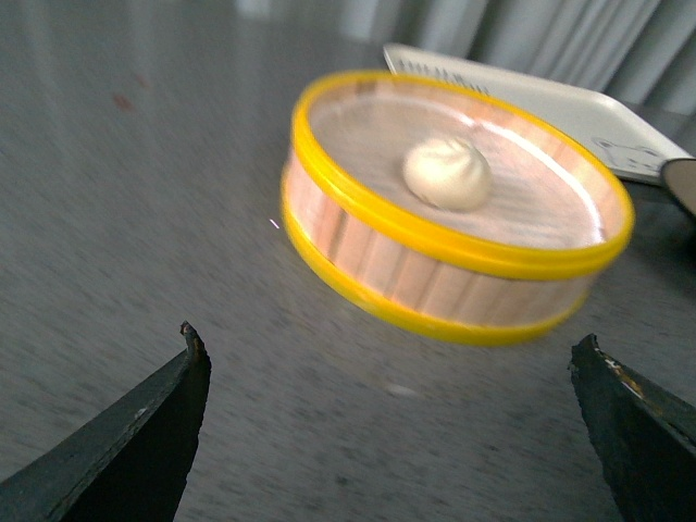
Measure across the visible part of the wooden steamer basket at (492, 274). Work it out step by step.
Actual size ≈ 17.7 cm
Edges: (289, 155), (603, 268)
Apparent size = √((603 - 289)² + (268 - 155)²) = 334 px
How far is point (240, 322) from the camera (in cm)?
21.2
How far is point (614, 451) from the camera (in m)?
0.09
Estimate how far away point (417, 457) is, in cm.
18.1
